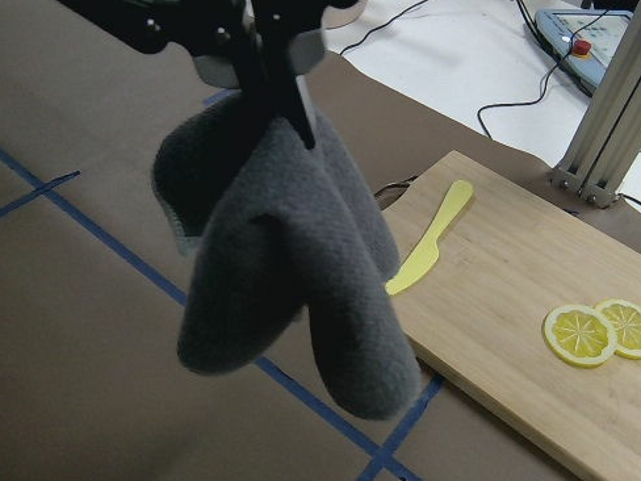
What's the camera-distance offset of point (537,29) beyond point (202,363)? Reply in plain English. Along the optical axis, point (537,29) is offset behind point (202,363) by 85.4 centimetres.
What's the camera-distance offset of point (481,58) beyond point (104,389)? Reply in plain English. Along the optical axis, point (481,58) is offset behind point (104,389) by 59.3 centimetres.
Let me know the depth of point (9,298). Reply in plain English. From the lens, point (9,298) is about 49.9 centimetres away.
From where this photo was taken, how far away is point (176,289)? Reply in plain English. Seen from the camera, point (176,289) lies at a depth of 52.0 centimetres.
